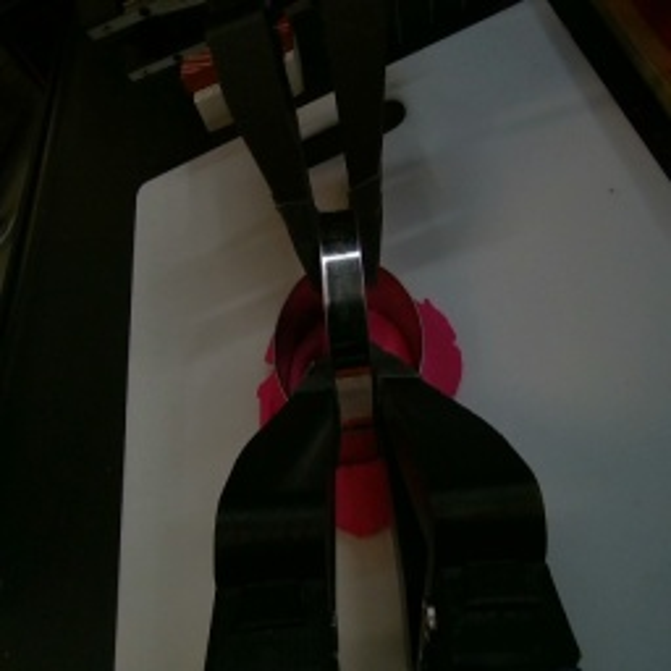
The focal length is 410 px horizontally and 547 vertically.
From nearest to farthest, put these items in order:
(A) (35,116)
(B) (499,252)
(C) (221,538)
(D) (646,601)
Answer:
(C) (221,538)
(D) (646,601)
(B) (499,252)
(A) (35,116)

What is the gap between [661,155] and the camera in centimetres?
17.1

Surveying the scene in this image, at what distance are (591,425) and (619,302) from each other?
40 mm

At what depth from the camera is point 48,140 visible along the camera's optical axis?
24.9 cm

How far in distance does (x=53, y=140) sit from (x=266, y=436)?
244mm

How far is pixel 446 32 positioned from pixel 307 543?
21.5 centimetres

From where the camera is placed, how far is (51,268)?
0.710 ft

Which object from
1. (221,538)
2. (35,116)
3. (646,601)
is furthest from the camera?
(35,116)

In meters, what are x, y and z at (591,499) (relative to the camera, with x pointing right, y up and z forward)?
(0.086, -0.041, 0.137)

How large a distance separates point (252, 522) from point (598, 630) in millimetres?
119

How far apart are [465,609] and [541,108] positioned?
0.18m

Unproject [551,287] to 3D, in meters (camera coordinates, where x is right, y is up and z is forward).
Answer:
(0.086, 0.014, 0.162)

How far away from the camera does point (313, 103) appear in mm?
218

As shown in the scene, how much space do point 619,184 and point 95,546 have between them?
0.24 meters

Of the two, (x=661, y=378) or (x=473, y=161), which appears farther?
(x=473, y=161)

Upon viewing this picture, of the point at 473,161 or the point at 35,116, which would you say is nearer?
the point at 473,161

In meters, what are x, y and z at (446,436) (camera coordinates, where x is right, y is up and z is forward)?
(0.024, -0.017, 0.089)

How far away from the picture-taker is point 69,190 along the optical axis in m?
0.23

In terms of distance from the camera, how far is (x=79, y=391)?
189mm

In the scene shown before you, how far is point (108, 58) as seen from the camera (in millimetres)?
263

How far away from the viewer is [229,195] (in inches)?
8.15

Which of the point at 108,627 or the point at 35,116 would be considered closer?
the point at 108,627

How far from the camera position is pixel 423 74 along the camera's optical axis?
0.21 m
